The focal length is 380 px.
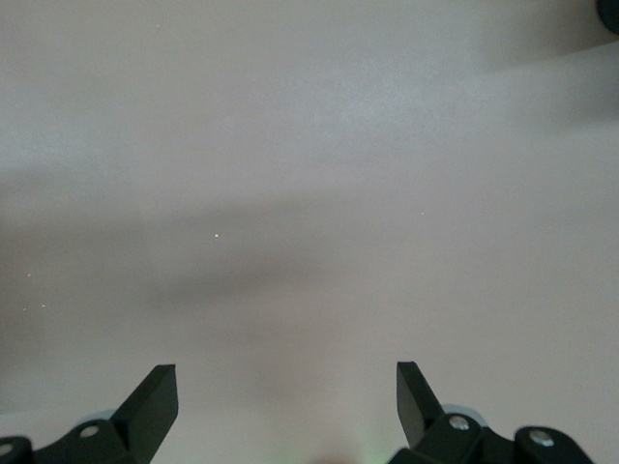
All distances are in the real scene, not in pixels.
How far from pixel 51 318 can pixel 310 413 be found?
1.514 ft

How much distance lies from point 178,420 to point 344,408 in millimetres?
292

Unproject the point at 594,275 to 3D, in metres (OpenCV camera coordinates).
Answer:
(0.432, 0.064, 0.567)

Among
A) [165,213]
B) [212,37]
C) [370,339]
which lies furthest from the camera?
[370,339]

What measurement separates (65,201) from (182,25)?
12.40 inches

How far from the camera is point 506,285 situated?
22.65 inches

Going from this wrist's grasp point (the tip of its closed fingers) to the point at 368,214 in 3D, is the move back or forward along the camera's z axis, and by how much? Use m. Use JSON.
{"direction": "forward", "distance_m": 0.393}

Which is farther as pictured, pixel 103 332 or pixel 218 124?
pixel 103 332

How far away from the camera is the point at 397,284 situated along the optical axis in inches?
22.87

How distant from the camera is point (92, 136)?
0.544 meters

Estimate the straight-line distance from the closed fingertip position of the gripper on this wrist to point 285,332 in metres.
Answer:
0.454

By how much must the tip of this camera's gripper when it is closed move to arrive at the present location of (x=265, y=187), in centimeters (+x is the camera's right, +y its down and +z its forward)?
(-5.8, -12.8, 38.9)

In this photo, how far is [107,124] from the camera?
0.539 m

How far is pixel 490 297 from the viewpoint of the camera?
0.581m

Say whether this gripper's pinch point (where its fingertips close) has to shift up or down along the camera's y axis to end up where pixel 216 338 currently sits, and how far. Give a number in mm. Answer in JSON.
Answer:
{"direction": "down", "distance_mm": 113}

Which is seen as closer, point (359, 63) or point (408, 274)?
point (359, 63)

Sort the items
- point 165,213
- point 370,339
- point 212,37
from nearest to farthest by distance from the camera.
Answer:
point 212,37 < point 165,213 < point 370,339

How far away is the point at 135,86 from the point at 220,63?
126 millimetres

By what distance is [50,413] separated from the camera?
0.656m

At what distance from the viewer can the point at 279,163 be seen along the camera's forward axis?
54.4cm

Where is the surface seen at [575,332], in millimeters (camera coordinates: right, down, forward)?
(420, 157, 589)

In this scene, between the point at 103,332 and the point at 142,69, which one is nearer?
the point at 142,69

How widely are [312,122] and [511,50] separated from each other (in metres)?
0.283

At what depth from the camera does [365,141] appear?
1.750ft

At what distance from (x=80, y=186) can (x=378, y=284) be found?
0.478m

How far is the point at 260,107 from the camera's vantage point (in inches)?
20.75

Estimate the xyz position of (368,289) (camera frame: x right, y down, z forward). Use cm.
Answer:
(8.7, 8.7, 58.4)
